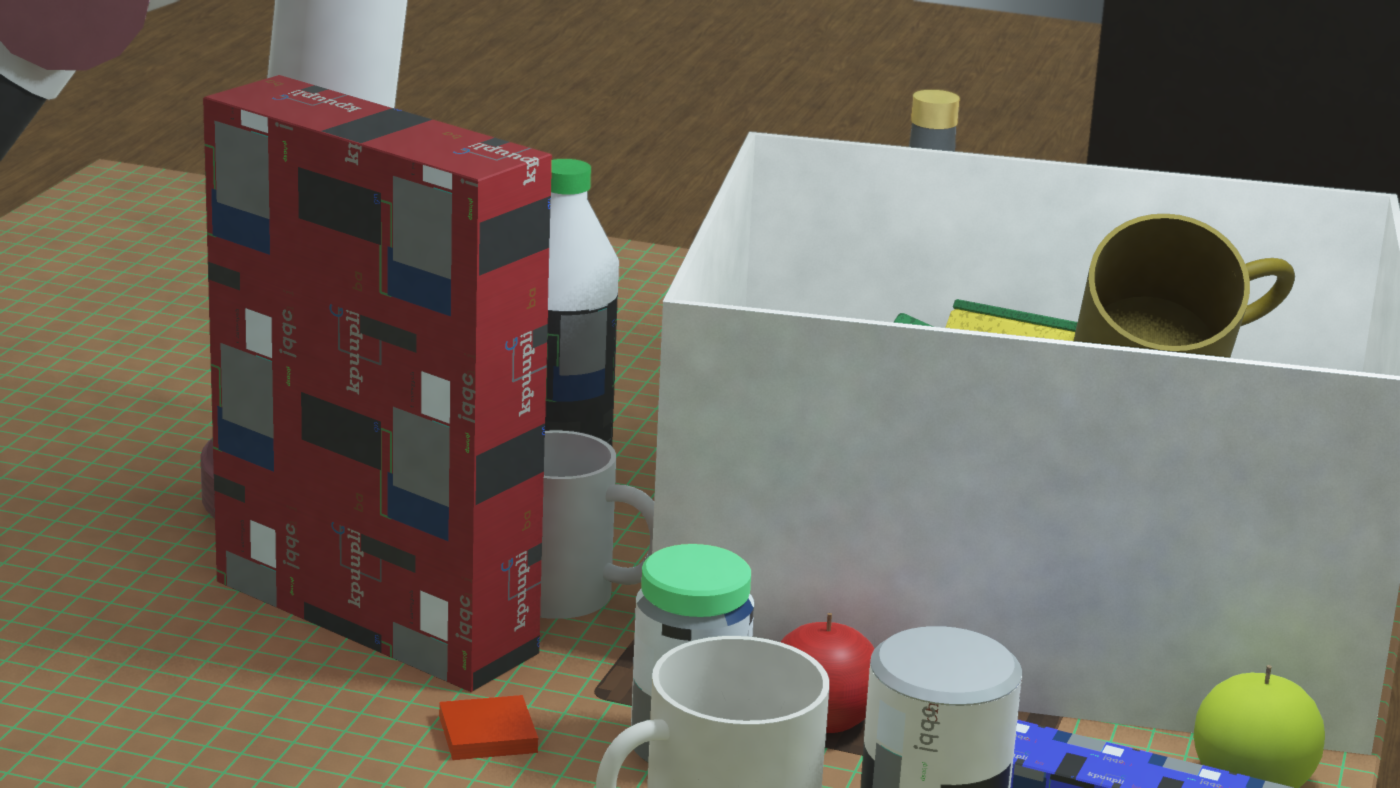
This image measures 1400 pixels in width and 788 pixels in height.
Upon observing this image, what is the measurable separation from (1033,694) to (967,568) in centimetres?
8.4

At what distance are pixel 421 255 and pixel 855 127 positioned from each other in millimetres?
3923

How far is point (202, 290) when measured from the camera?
2024mm

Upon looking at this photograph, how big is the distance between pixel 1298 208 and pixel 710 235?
37.8 centimetres

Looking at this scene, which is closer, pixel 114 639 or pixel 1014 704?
pixel 1014 704

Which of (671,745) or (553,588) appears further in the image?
(553,588)

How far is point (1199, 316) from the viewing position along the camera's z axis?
155.0cm

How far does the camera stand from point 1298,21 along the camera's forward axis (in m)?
4.17

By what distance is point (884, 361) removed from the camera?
1.44 meters

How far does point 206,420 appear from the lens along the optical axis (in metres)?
1.81

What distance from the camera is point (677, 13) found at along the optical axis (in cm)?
598.0

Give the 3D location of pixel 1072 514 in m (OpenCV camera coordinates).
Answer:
(0.199, 0.064, 1.456)

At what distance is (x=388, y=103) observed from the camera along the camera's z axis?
159.4cm

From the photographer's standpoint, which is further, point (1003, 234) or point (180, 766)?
point (1003, 234)

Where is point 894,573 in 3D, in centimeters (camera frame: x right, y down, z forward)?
(10.6, 9.8, 148.7)

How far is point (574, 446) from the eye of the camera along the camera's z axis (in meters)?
1.61

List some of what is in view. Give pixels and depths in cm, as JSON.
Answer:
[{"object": "tile", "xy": [488, 727], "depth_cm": 144.8}]

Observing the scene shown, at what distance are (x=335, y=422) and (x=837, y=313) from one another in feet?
1.28
